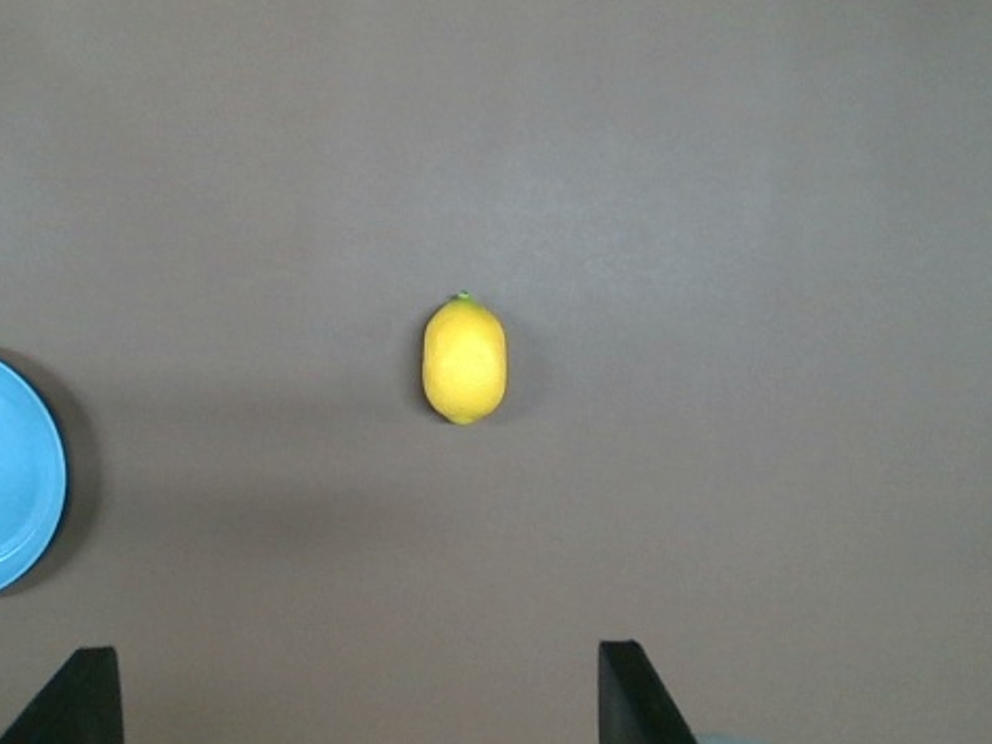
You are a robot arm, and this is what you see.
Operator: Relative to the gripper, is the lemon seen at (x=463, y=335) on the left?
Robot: no
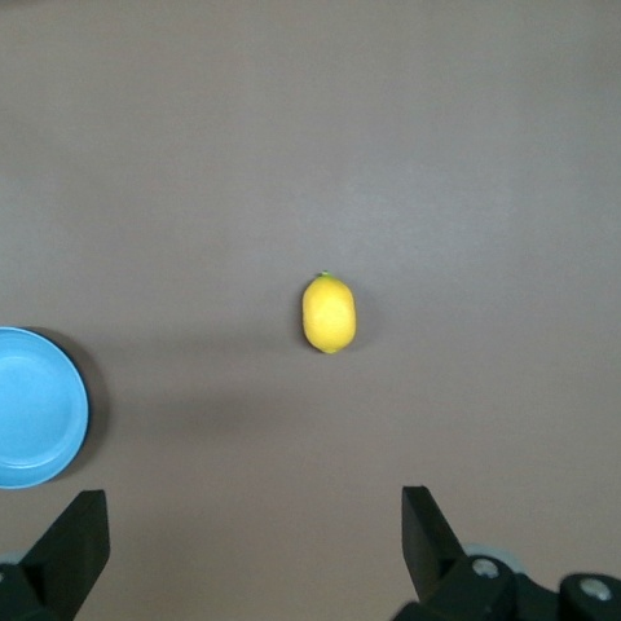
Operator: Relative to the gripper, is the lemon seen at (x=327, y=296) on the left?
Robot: no
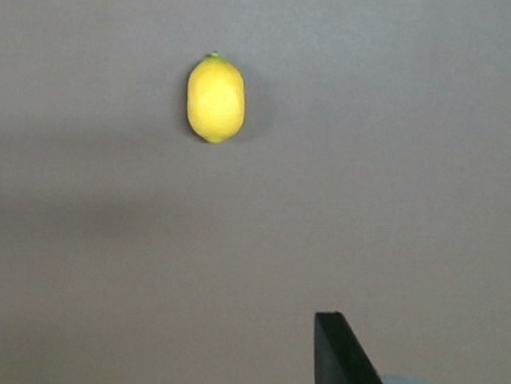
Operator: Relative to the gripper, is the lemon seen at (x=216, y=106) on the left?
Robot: no
